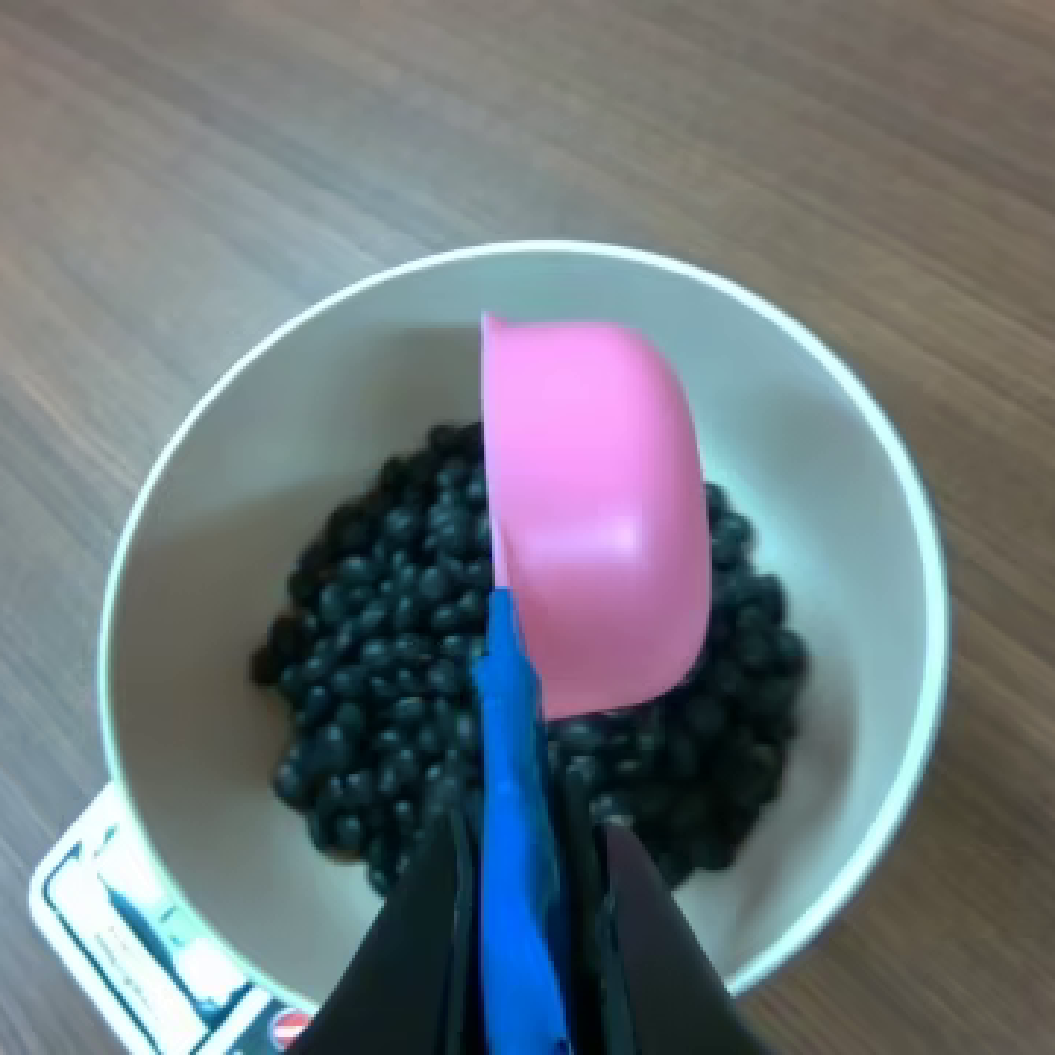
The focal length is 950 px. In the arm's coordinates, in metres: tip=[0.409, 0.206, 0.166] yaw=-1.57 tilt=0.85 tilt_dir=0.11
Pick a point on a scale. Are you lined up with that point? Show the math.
Scale: pixel (180, 1000)
Where the gripper would land if it went straight down: (623, 921)
Offset right in the image ~ -0.117 m
Offset up in the image ~ -0.021 m
Image right, in the arm's axes = (cos(yaw), sin(yaw)) = (cos(-1.57), sin(-1.57)) = (0.001, -1.000)
Image up, in the arm's axes = (-sin(yaw), cos(yaw)) = (1.000, 0.001)
Move = offset right * image right + offset up * image up = -0.117 * (0.001, -1.000) + (-0.021) * (1.000, 0.001) = (-0.021, 0.117) m
Goal = tip + move = (0.409, 0.206) + (-0.021, 0.117) = (0.388, 0.323) m
Distance to move = sqrt((-0.021)**2 + 0.117**2) = 0.119 m
Lined up (within 0.02 m)? 0.119 >= 0.02, so no
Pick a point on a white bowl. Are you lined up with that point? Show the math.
White bowl: pixel (329, 400)
Where the gripper would land if it went straight down: (623, 921)
Offset right in the image ~ -0.067 m
Offset up in the image ~ 0.119 m
Image right, in the arm's axes = (cos(yaw), sin(yaw)) = (cos(-1.57), sin(-1.57)) = (0.001, -1.000)
Image up, in the arm's axes = (-sin(yaw), cos(yaw)) = (1.000, 0.001)
Move = offset right * image right + offset up * image up = -0.067 * (0.001, -1.000) + 0.119 * (1.000, 0.001) = (0.119, 0.067) m
Goal = tip + move = (0.409, 0.206) + (0.119, 0.067) = (0.528, 0.273) m
Distance to move = sqrt(0.119**2 + 0.067**2) = 0.137 m
Lined up (within 0.02 m)? 0.137 >= 0.02, so no
